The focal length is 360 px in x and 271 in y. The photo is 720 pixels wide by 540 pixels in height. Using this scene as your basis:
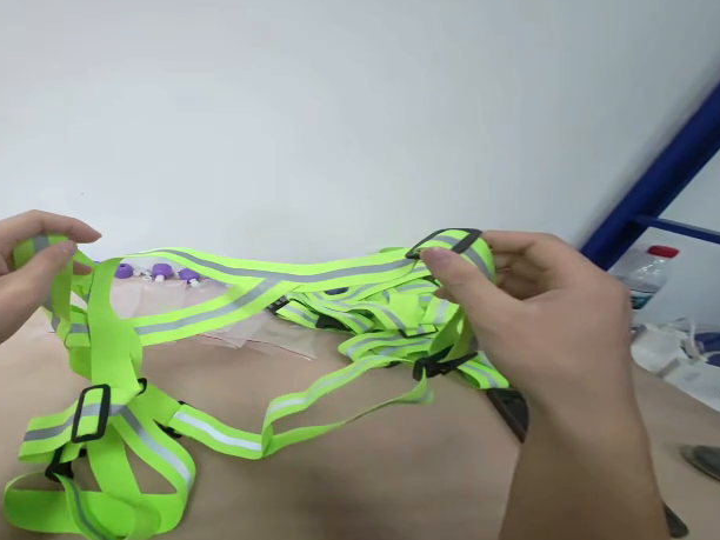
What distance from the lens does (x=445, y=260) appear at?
0.856 ft

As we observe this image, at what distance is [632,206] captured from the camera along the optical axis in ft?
2.862

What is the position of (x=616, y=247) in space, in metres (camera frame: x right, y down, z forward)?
(0.395, -0.061, 0.908)

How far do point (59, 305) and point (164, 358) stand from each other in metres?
0.289

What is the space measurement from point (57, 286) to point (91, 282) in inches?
1.84

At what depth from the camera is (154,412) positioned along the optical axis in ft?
1.194

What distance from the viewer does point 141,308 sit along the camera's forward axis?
513 millimetres

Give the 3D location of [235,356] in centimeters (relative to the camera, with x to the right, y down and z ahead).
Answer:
(-15.4, 15.9, 49.4)

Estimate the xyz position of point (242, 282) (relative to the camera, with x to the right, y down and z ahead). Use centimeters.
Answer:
(-9.2, 1.7, 31.4)

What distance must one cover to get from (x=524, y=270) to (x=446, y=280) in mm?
60

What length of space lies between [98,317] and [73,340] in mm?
30

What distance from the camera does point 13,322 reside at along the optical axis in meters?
0.134

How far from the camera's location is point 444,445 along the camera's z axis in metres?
0.488

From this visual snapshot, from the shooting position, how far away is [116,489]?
0.918 feet

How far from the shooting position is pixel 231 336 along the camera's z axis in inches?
20.81

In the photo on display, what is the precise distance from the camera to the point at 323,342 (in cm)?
60.7
